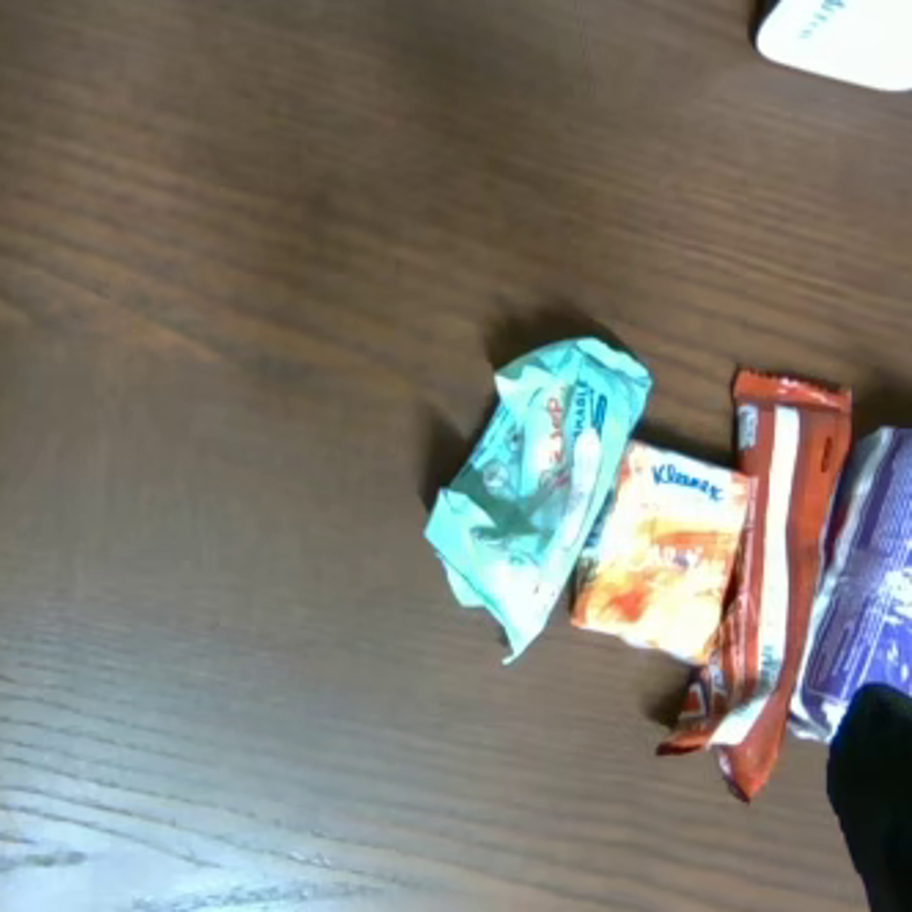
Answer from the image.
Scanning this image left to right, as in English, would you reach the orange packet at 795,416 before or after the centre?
after
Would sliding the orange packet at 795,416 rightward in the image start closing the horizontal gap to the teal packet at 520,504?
no
